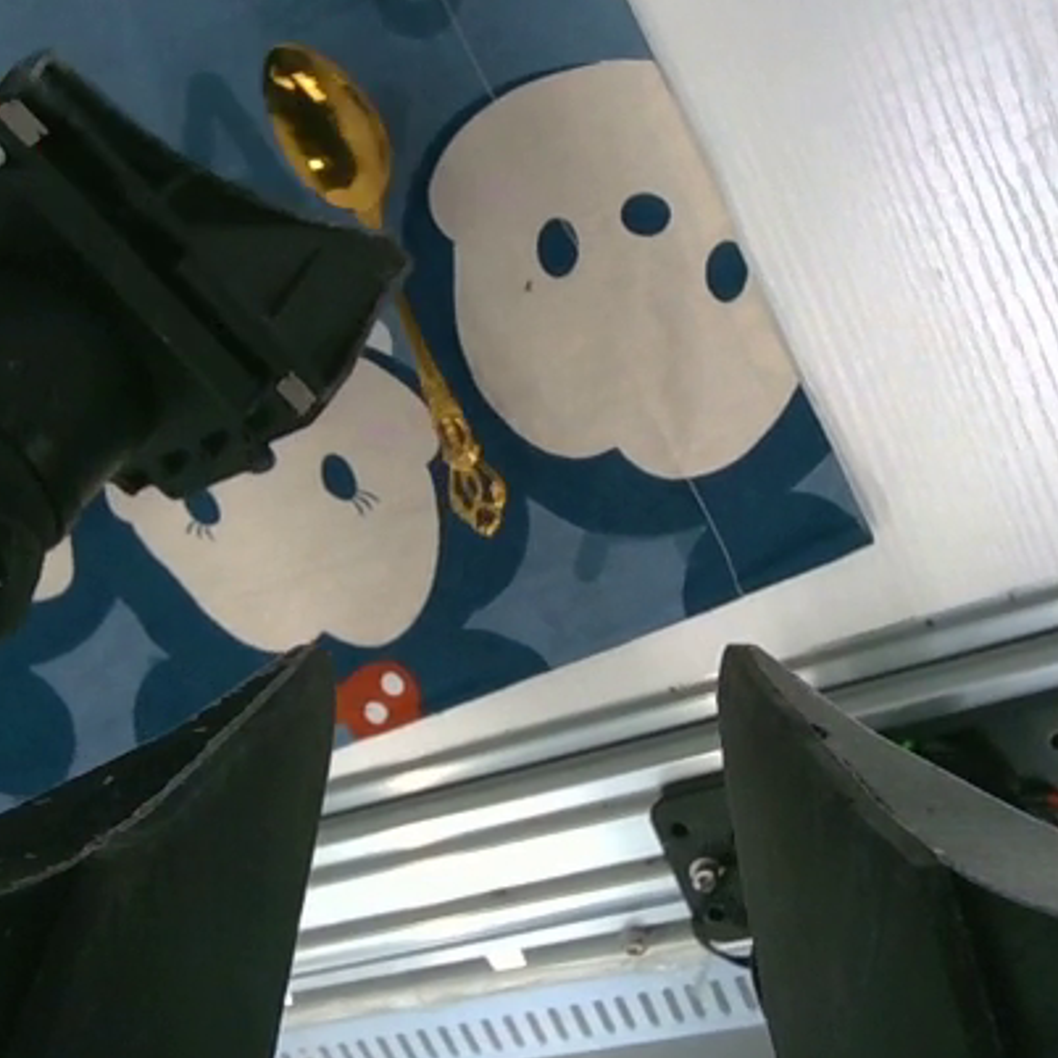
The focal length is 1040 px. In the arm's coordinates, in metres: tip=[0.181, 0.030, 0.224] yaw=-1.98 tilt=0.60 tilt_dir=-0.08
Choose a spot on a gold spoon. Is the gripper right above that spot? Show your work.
Gold spoon: at (327, 127)
Where the gripper would land: (669, 385)
Error right in the image ≈ -0.108 m
Error up in the image ≈ 0.081 m
Image right, in the arm's axes = (cos(yaw), sin(yaw)) = (cos(-1.98), sin(-1.98)) = (-0.398, -0.917)
Image up, in the arm's axes = (-sin(yaw), cos(yaw)) = (0.917, -0.398)
Move = error right × image right + error up × image up = -0.108 × (-0.398, -0.917) + 0.081 × (0.917, -0.398) = (0.117, 0.067) m
Goal = tip + move = (0.181, 0.030) + (0.117, 0.067) = (0.298, 0.097) m
Length of the move = √(0.117² + 0.067²) = 0.135 m
Lined up (within 0.02 m)? 0.135 ≥ 0.02, so no
